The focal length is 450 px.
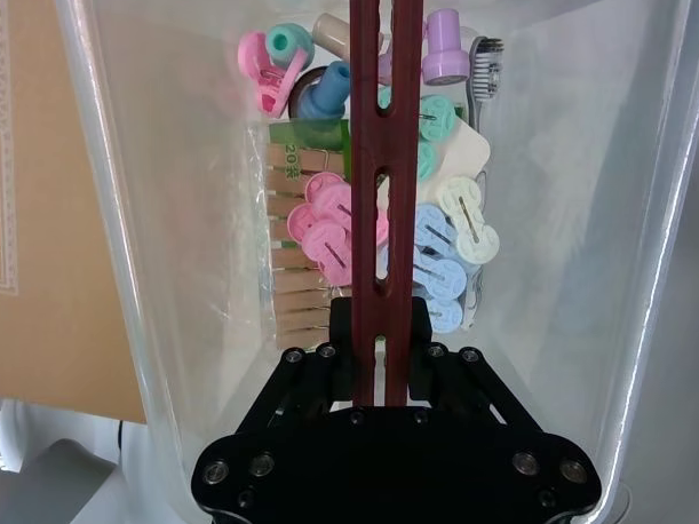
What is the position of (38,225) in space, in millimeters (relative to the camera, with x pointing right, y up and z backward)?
(-318, 37, -452)

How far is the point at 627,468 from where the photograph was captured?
1082mm

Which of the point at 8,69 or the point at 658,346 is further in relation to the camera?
the point at 658,346

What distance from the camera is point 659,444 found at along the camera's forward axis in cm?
106.0

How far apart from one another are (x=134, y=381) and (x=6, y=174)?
24.9 centimetres

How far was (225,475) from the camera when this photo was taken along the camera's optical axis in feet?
0.350

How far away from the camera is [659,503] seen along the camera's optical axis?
1.102 m

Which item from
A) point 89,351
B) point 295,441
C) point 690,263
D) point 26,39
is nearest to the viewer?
point 295,441

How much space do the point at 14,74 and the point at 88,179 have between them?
0.110 m

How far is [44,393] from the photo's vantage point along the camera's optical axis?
0.505 meters

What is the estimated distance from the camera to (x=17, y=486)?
493 mm

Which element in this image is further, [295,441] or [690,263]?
[690,263]

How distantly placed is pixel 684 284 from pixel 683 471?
48.2cm

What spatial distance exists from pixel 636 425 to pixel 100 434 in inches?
44.45

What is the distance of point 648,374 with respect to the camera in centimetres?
101.6

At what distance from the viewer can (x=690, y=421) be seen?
1.041 meters

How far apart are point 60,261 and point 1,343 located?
127 mm

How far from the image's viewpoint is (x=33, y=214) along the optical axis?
1.473 feet

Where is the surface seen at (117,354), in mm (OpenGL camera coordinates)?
(-256, -102, -490)

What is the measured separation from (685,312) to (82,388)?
3.748 feet

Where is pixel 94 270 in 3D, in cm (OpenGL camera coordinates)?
(-26.7, -0.9, -46.4)

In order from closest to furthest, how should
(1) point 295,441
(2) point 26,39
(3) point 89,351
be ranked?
(1) point 295,441 → (2) point 26,39 → (3) point 89,351

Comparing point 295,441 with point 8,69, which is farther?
point 8,69
